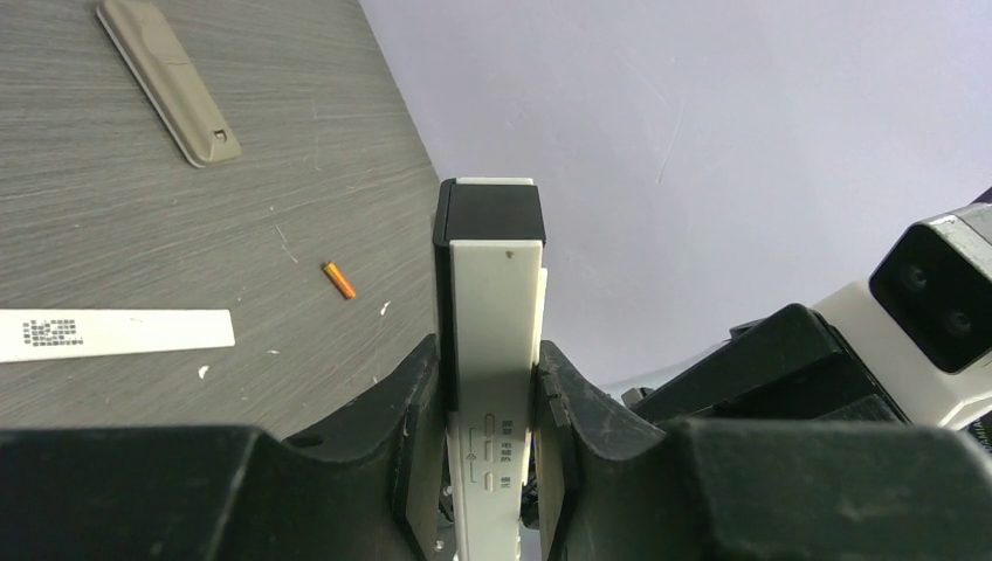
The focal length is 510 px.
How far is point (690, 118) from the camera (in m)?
0.710
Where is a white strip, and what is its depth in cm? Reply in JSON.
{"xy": [42, 333], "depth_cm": 27.7}
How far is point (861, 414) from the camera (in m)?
0.164
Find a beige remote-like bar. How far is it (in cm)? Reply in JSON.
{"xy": [136, 23], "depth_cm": 37.5}
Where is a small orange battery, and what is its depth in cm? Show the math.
Position in the image: (332, 271)
Endpoints: (326, 263), (353, 298)
Span in the image = √((353 − 326)² + (298 − 263)²) = 44 px
Actual span ≈ 4.3 cm
Depth = focal length × actual span / span in the image = 510 × 4.3 / 44 = 49.8 cm
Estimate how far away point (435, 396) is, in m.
0.111
